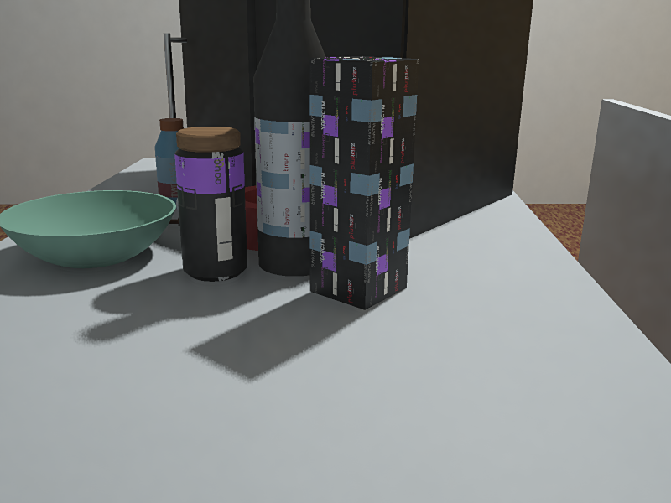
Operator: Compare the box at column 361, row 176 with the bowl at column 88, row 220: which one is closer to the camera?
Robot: Of the box at column 361, row 176 and the bowl at column 88, row 220, the camera is closer to the box.
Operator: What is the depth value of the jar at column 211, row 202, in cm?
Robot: The jar at column 211, row 202 is at a depth of 57.8 cm.
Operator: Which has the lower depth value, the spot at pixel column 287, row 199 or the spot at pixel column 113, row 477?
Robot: Comparing the spot at pixel column 287, row 199 and the spot at pixel column 113, row 477, the smaller distance from the camera belongs to the spot at pixel column 113, row 477.
